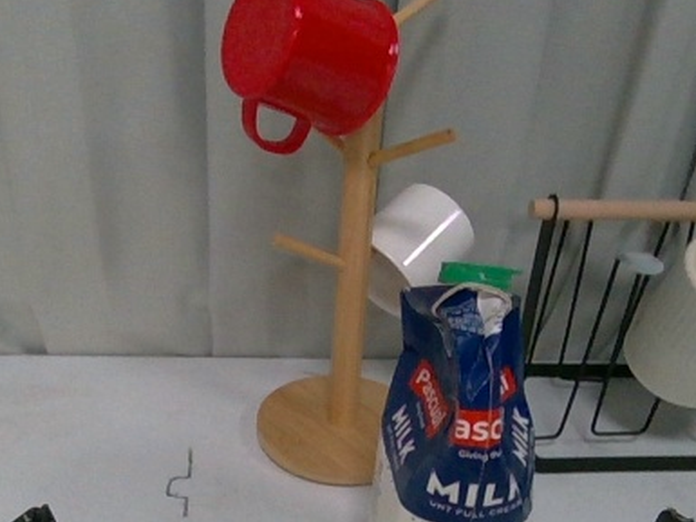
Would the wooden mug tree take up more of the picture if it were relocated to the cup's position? Yes.
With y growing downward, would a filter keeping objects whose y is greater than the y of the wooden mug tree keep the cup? No.
